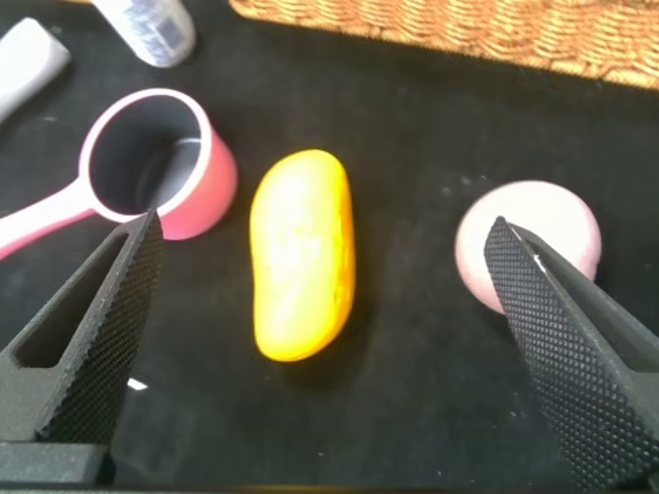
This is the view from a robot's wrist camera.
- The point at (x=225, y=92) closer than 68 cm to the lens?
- Yes
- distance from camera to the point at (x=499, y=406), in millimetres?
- Close to 234 mm.
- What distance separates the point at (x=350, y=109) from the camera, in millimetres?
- 298 mm from the camera.
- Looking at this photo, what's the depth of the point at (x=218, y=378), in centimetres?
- Roughly 26.6 cm from the viewpoint.
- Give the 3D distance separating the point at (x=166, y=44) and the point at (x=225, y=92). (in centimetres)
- It comes to 5.7 cm.
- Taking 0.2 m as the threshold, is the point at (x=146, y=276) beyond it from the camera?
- No
